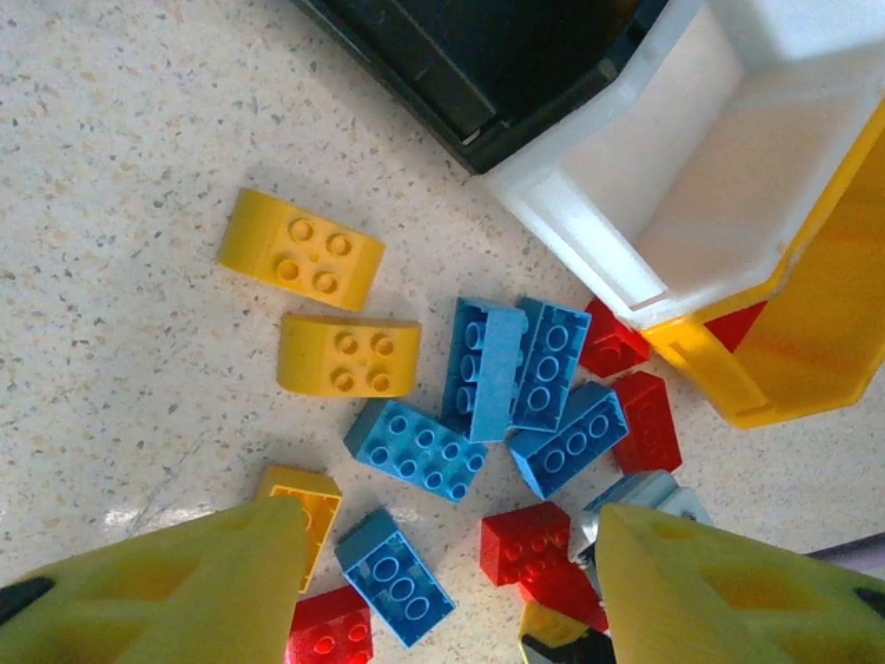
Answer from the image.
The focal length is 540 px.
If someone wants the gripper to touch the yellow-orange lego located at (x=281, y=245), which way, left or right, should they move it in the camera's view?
left
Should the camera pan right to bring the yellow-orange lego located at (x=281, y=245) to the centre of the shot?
no
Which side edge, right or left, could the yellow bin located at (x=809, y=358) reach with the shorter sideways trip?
right
